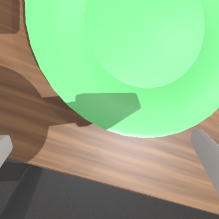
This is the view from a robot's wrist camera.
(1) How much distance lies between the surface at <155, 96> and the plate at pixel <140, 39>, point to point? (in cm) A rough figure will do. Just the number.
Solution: 5
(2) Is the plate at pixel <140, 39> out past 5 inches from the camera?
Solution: yes
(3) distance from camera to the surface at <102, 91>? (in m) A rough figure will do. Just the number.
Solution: 0.16
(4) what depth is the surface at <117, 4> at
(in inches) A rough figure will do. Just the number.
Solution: 6
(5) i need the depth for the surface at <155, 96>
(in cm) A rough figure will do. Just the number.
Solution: 18
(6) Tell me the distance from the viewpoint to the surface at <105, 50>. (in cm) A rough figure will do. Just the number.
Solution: 17
